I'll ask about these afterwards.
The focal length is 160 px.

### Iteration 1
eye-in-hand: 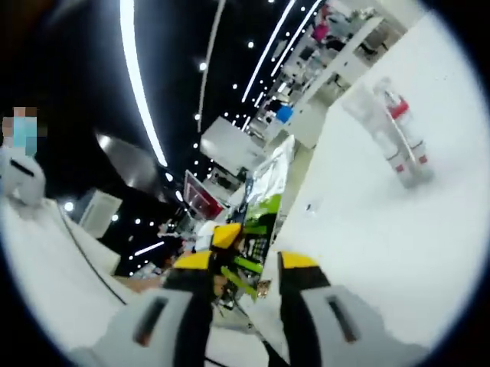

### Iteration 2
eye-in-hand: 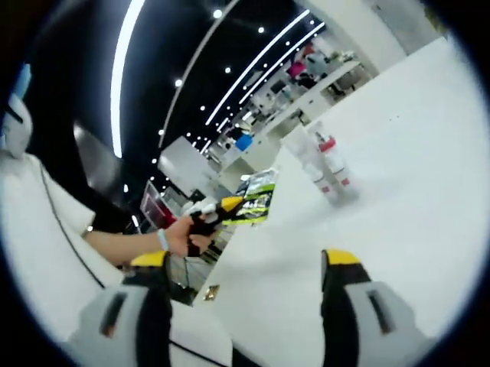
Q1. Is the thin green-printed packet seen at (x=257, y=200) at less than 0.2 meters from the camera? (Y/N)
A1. N

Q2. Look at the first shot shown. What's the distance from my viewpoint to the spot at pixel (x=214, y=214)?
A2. Its depth is about 0.74 meters.

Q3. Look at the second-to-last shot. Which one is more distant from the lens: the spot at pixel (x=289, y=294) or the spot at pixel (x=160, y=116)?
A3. That's the spot at pixel (x=160, y=116).

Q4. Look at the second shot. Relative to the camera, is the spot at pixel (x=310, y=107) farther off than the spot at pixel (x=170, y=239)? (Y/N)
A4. Y

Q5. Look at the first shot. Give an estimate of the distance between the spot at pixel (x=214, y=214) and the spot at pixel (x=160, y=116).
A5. Approximately 2.81 meters.

